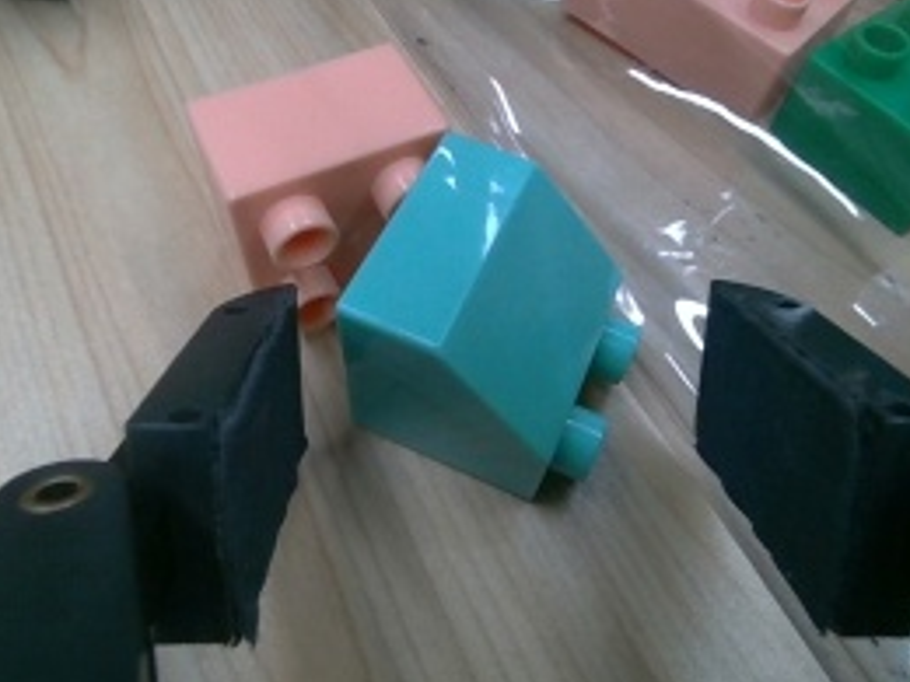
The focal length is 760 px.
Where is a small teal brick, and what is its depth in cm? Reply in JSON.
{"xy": [481, 330], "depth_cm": 8.7}
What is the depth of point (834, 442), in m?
0.069
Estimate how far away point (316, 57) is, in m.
0.155
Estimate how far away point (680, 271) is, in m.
0.128
